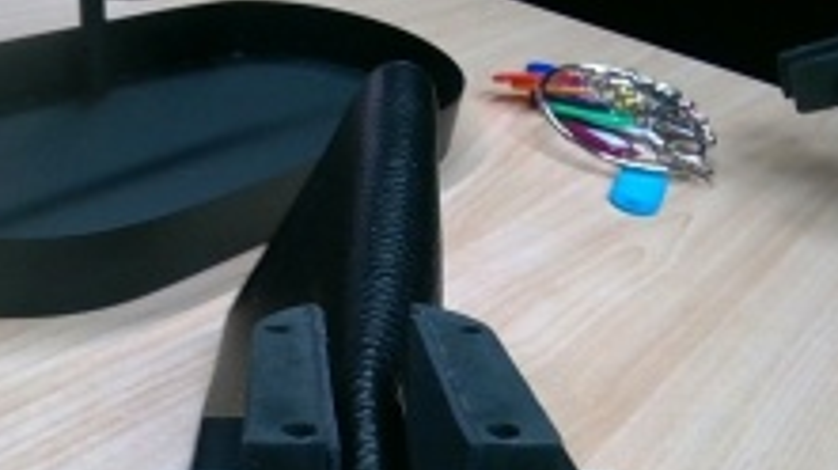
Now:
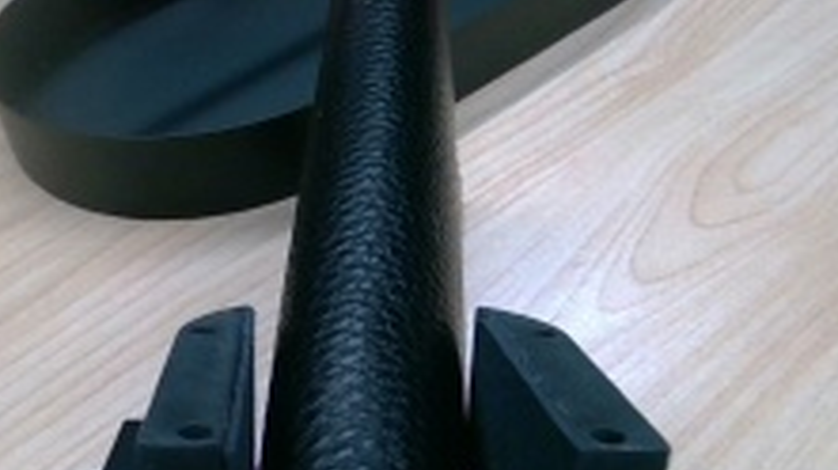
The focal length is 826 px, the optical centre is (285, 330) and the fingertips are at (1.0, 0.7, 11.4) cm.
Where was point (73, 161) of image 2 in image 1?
out of view
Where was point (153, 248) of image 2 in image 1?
out of view
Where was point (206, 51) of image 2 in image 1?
[40, 163]
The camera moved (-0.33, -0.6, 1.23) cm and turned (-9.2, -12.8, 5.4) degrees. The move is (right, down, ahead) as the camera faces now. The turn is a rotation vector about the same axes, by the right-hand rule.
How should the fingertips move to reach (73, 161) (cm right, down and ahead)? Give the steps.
Match in image 1: out of view, so can't triangulate
Estimated depth ≈ 25.4 cm
Right of the camera = (x - centre x) × depth / focal length = (73 - 285) × 25.4 / 826 = -6.5 cm
Down from the camera = (y - centre y) × depth / focal length = (161 - 330) × 25.4 / 826 = -5.2 cm
From the fingertips = (right, down, depth) - fingertips = (-6.5, -5.2, 25.4) - (1.0, 0.7, 11.4) = (-7.5, -5.9, 14.0) cm
If I closed now, would that point be between the fingertips? no
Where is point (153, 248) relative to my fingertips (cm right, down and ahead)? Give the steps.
Match in image 1: out of view, so can't triangulate
Estimated depth ≈ 25.2 cm
Right of the camera = (x - centre x) × depth / focal length = (153 - 285) × 25.2 / 826 = -4.0 cm
Down from the camera = (y - centre y) × depth / focal length = (248 - 330) × 25.2 / 826 = -2.5 cm
From the fingertips = (right, down, depth) - fingertips = (-4.0, -2.5, 25.2) - (1.0, 0.7, 11.4) = (-5.0, -3.2, 13.8) cm
If I closed now, would that point be between the fingertips? no
